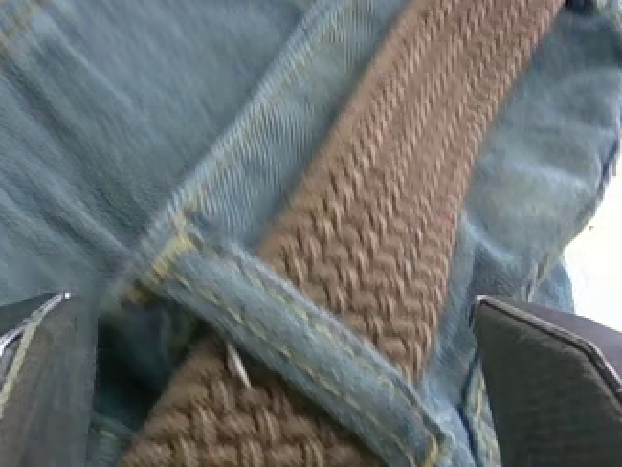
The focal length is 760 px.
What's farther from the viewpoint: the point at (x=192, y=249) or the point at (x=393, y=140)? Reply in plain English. It's the point at (x=393, y=140).
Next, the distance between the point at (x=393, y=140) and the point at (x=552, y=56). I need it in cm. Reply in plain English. Around 9.8 cm.
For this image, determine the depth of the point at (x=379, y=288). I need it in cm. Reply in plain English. It's about 11.7 cm away.
